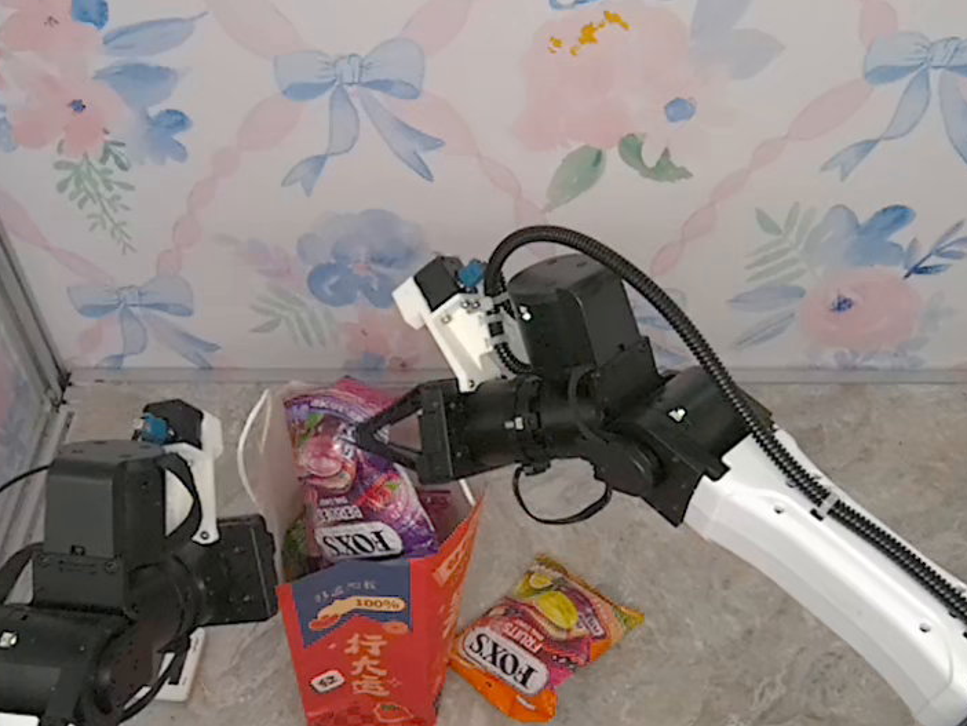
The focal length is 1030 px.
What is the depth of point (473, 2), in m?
0.936
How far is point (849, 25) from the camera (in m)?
0.946
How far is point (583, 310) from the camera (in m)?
0.587
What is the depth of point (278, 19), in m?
0.939
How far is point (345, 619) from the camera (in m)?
0.798
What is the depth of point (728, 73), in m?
0.986
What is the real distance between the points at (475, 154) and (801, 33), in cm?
32.7
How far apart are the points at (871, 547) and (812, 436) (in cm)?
67.2
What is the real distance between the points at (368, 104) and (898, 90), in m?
0.513
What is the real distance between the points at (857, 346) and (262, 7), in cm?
77.4
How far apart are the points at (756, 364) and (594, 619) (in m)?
0.456
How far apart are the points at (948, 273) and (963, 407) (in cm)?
16.1
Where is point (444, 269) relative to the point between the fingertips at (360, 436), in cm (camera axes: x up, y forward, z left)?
10.9, -5.9, -6.3
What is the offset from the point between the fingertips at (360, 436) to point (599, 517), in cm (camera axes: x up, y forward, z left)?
-5.7, -5.1, -16.8
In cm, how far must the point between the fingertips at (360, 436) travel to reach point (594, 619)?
34.3
